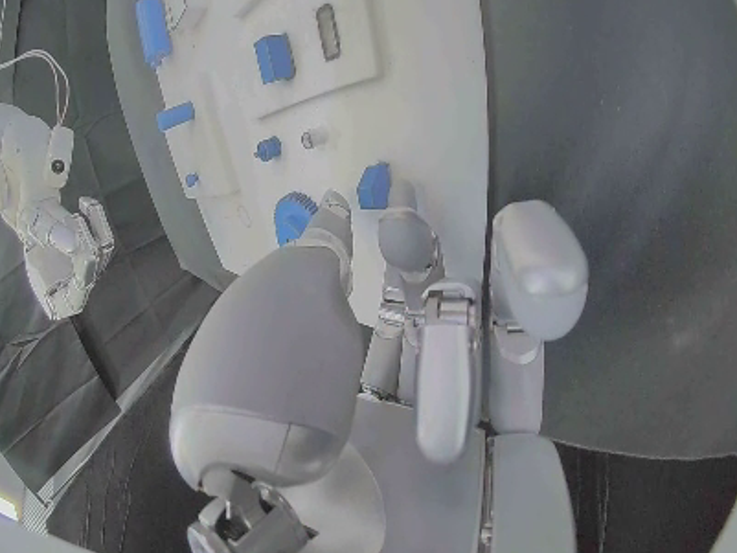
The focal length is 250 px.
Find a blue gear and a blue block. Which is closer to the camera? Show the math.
Blue gear: at (293, 215), depth ≈ 20.3 cm
Blue block: at (274, 52), depth ≈ 12.4 cm
Comparison: 12.4 < 20.3
Closer to the camera: blue block
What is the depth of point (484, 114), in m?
0.103
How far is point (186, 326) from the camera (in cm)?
111.6
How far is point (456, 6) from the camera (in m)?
0.086
